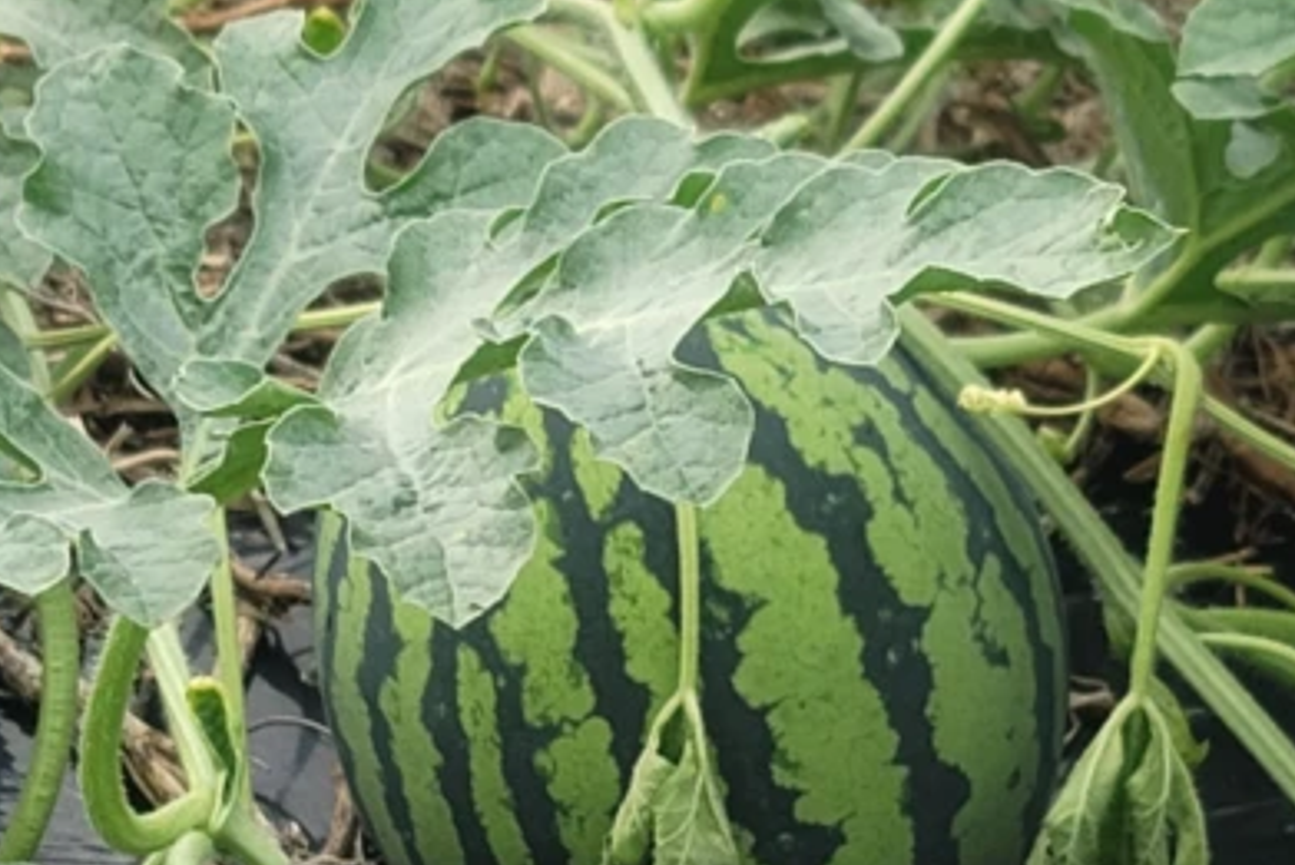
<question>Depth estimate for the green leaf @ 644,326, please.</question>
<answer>91.0 centimeters</answer>
